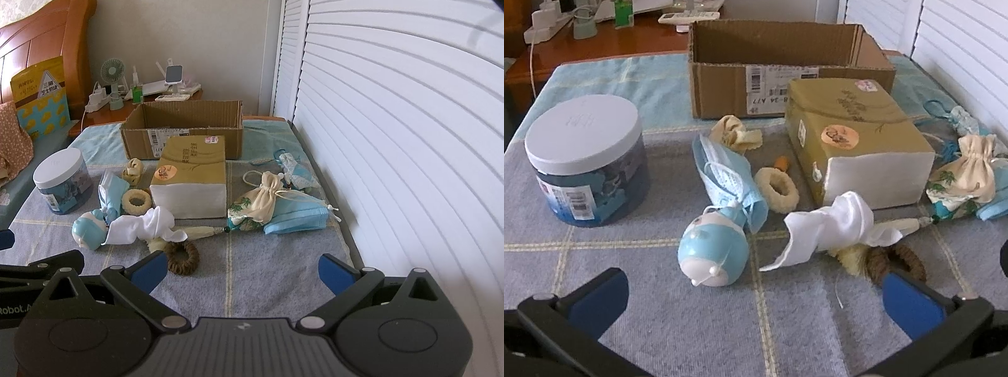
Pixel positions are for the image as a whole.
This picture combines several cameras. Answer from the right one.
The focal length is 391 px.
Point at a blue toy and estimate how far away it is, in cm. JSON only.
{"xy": [714, 252], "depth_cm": 23.7}
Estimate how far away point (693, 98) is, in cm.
39.8
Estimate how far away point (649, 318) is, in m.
0.24
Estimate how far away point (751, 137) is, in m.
0.33
